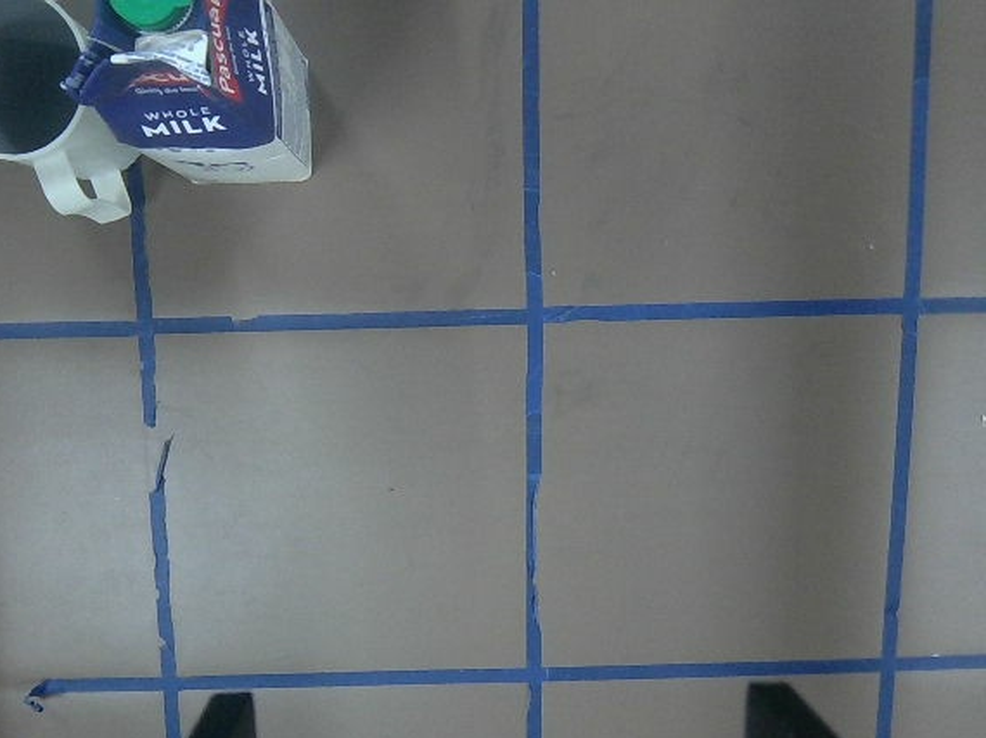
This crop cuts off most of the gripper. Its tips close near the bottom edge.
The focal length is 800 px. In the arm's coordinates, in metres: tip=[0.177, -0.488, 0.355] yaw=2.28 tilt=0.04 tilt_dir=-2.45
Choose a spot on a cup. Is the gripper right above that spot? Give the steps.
Cup: pixel (0, 56)
Going straight down, the gripper lands at: (456, 466)
Error right in the image ≈ -0.242 m
Error up in the image ≈ 0.238 m
Image right, in the arm's axes = (cos(yaw), sin(yaw)) = (cos(2.28), sin(2.28)) = (-0.651, 0.759)
Image up, in the arm's axes = (-sin(yaw), cos(yaw)) = (-0.759, -0.651)
Move = error right · image right + error up · image up = -0.242 · (-0.651, 0.759) + 0.238 · (-0.759, -0.651) = (-0.023, -0.339) m
New position = tip + move = (0.177, -0.488) + (-0.023, -0.339) = (0.154, -0.827) m
Length of the move = √((-0.023)² + (-0.339)²) = 0.340 m
Lined up (within 0.02 m)? 0.340 ≥ 0.02, so no
